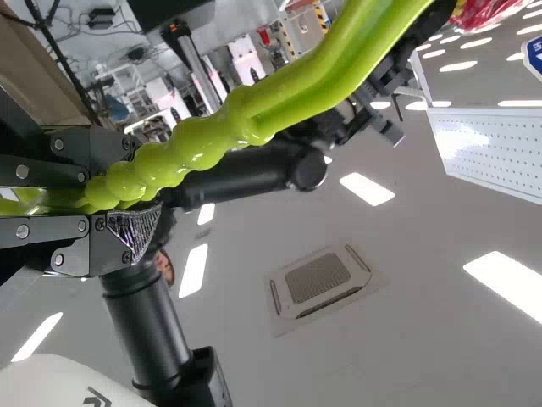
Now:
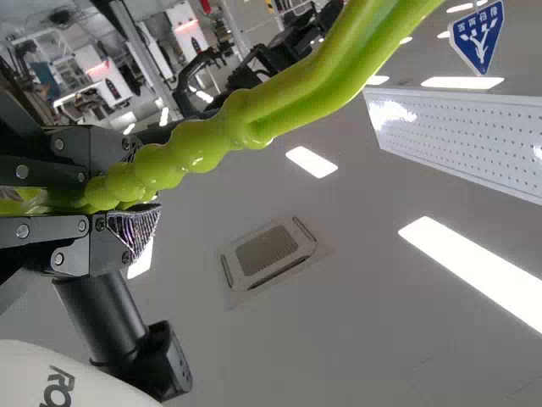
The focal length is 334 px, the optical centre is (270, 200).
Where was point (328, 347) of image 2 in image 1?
[381, 389]
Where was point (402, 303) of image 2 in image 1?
[469, 348]
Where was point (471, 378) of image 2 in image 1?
out of view
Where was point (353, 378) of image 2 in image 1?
out of view
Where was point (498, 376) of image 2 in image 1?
out of view
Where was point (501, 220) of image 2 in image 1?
out of view
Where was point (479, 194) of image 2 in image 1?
out of view
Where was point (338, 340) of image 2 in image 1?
[393, 383]
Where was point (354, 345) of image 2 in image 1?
[412, 391]
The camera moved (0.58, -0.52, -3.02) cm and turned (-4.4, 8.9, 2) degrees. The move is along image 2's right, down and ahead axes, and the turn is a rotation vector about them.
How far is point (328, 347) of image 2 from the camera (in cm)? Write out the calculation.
Same point in image 1: (381, 389)
Lens distortion: small
Without the rotation = (381, 389) rotated by (4.4, -8.9, -2) degrees = (328, 347)
Shift in x = 328 − 328 = 0 px, too small to triangulate
Depth by eye ≈ 195.9 cm
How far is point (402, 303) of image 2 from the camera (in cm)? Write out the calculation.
Same point in image 1: (469, 348)
Lens distortion: small
Without the rotation = (469, 348) rotated by (4.4, -8.9, -2) degrees = (404, 303)
Shift in x = 404 − 402 = 2 px, too small to triangulate
Depth by eye ≈ 200.2 cm
